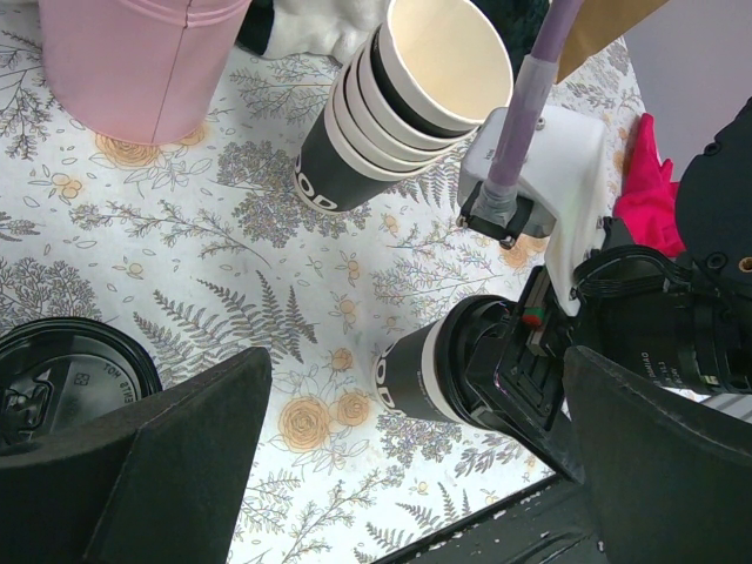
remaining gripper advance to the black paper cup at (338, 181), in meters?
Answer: Around 0.211 m to go.
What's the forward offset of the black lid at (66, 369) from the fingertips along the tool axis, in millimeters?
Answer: Still 55 mm.
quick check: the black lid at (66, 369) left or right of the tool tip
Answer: Pretty sure it's left.
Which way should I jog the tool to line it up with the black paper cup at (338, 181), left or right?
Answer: Easy: left.
